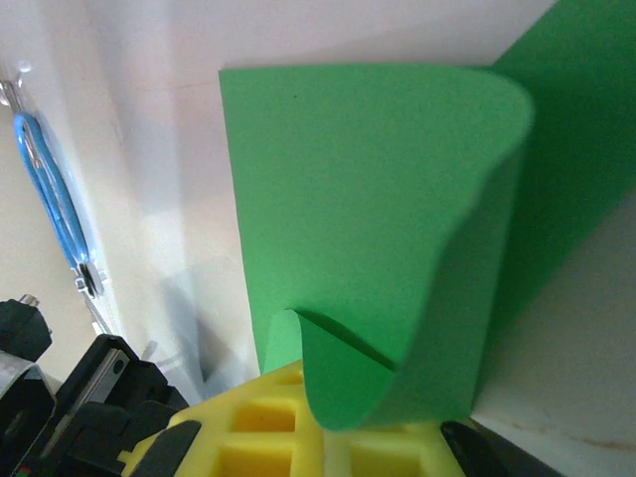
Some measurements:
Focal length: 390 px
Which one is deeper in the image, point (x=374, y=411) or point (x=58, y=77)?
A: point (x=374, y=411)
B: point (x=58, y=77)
B
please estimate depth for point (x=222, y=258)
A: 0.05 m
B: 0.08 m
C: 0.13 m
C
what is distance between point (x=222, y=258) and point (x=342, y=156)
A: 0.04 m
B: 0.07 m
B
